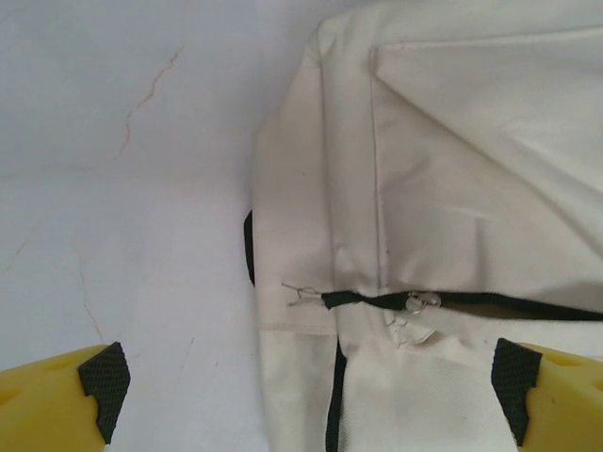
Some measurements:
the spot at pixel <407, 205> further than 50 centimetres from cam
=> no
Give the depth of the backpack seen at <443, 160> relative to the camera. I need it in centimeters. (Use absent if it's out of view.)
=> I'd say 20.7 centimetres.
is the dark zipper seen at <452, 298> behind the spot at pixel <396, 51> depth-wise
(Use absent if it's out of view.)
=> no
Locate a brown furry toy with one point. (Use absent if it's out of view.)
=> absent
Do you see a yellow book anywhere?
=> no
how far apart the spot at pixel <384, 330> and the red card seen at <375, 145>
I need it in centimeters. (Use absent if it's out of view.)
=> absent
